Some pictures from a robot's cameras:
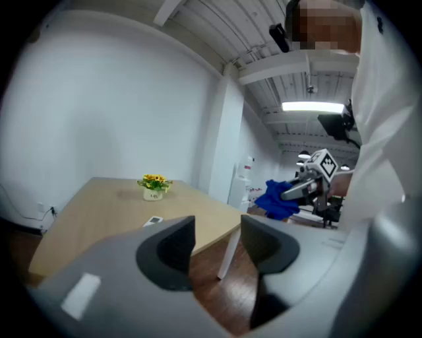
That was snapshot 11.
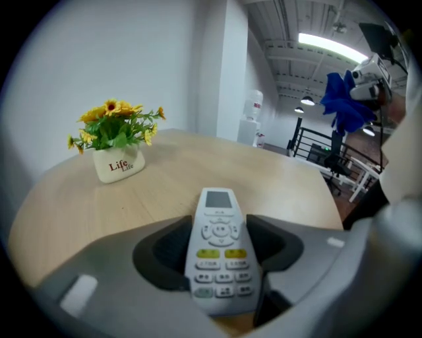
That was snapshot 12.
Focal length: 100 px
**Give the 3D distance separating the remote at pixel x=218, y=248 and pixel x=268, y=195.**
about 16.6 cm

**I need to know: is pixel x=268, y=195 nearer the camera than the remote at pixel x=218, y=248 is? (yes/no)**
no

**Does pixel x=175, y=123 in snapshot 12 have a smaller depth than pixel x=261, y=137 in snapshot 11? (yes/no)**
yes

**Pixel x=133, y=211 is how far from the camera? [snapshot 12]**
about 12.7 cm

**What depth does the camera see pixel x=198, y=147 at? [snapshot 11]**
about 141.6 cm

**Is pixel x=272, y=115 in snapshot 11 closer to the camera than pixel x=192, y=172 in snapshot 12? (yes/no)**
no

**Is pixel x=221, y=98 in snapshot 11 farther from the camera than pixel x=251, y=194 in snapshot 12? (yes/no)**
yes

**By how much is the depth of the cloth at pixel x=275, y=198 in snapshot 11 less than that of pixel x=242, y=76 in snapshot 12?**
65.4 cm

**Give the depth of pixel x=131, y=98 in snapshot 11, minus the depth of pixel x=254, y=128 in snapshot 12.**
-59.0 cm

